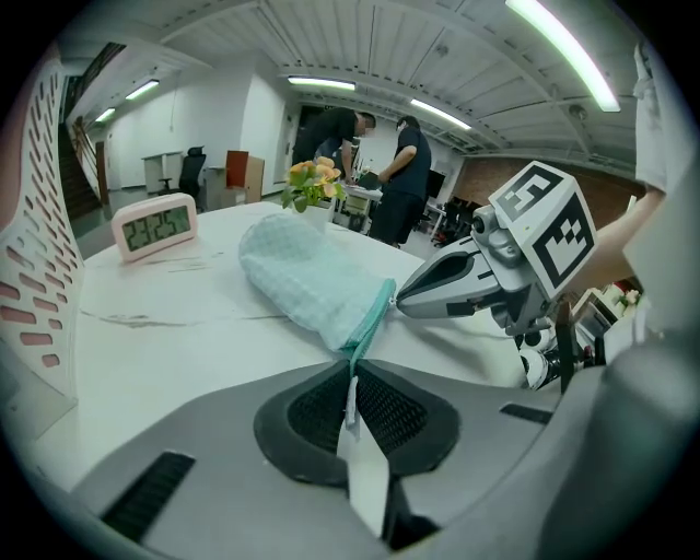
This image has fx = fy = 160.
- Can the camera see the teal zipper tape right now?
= yes
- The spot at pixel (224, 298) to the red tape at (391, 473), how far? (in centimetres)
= not in this picture
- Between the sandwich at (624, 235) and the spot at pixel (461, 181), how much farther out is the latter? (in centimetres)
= not in this picture
